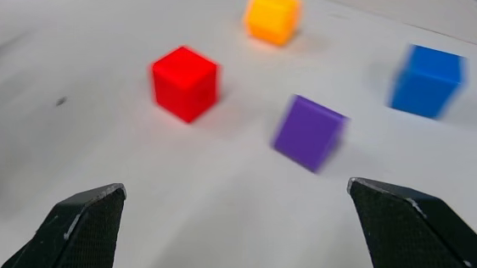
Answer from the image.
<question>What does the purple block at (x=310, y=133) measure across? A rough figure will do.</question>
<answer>Roughly 29 mm.</answer>
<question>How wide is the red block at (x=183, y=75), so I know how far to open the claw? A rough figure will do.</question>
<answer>Best guess: 43 mm.</answer>
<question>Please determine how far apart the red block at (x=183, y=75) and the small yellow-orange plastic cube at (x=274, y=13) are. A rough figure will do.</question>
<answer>About 102 mm, straight-line.</answer>
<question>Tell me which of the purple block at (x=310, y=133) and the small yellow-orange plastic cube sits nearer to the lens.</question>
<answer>I'd say the purple block.</answer>
